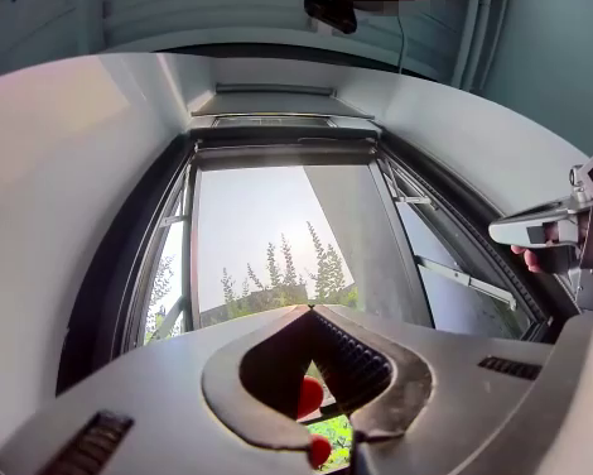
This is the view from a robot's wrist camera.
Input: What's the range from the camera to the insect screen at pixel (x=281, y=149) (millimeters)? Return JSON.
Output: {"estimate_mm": 599}
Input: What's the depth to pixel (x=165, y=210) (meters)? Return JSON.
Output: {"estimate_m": 0.367}
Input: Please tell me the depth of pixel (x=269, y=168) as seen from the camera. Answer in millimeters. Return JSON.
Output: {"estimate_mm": 640}
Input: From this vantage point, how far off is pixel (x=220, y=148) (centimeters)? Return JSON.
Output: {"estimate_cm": 55.5}
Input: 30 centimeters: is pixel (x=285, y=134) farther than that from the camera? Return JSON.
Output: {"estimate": true}
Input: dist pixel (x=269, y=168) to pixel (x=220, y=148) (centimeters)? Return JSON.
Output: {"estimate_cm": 17.8}
